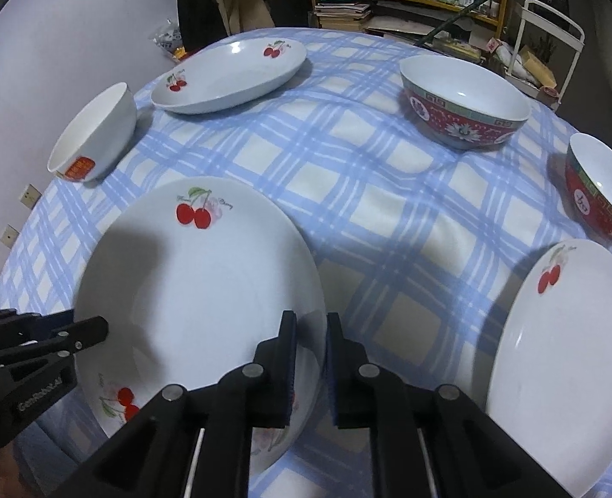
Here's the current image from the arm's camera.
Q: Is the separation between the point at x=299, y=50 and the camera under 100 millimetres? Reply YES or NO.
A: NO
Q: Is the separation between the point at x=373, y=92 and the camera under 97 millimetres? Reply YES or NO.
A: NO
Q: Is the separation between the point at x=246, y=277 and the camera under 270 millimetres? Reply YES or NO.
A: YES
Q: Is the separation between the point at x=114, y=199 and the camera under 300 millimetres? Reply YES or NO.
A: YES
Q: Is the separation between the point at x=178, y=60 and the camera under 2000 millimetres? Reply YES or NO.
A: YES
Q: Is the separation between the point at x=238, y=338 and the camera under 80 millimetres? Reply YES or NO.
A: NO
